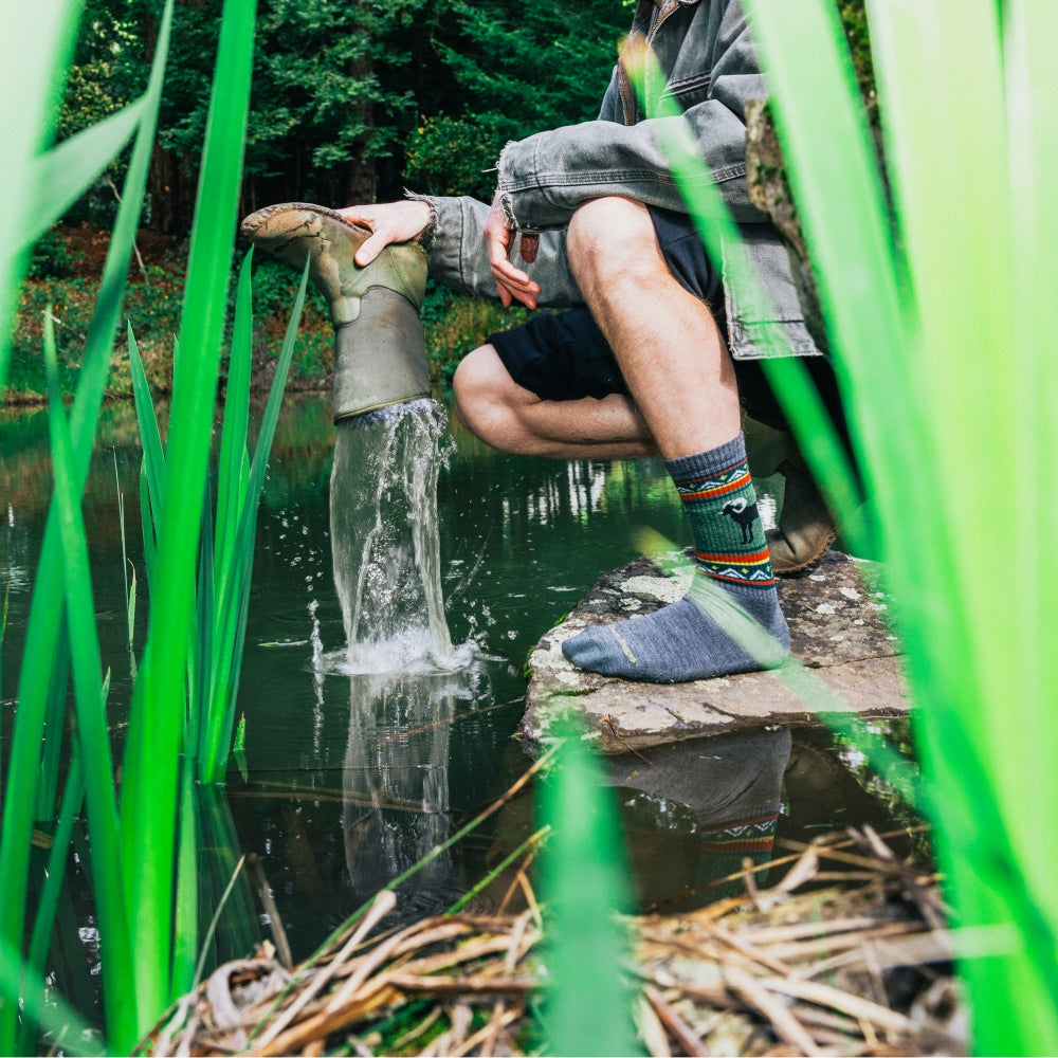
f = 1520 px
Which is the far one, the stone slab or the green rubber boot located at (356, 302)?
the green rubber boot
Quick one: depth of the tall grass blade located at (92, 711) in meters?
approx. 0.96 m
